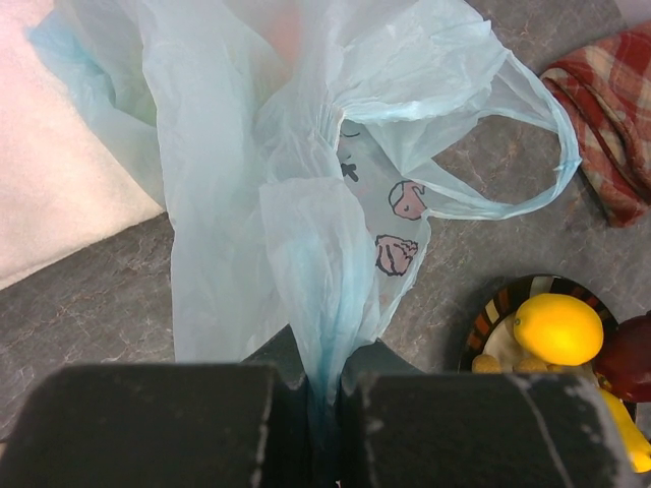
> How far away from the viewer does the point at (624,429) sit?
About 0.359m.
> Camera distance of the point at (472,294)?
Around 0.409m.
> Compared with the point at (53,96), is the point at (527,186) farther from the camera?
Yes.
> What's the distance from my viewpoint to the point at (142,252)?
Depth: 0.327m.
